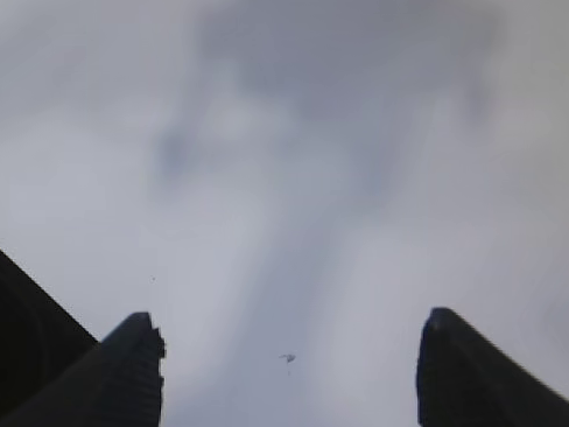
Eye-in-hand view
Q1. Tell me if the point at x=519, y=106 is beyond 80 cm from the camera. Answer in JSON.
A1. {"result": false}

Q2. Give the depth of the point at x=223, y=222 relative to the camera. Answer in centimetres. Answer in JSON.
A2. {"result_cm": 33.7}

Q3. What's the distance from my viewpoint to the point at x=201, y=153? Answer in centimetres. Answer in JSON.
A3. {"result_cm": 33.5}

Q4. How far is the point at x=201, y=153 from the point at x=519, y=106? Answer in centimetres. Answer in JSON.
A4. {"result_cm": 18.5}

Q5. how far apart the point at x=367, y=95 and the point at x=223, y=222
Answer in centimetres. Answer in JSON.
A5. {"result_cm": 11.2}

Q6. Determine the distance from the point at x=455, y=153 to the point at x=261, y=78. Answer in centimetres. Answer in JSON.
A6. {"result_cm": 12.0}

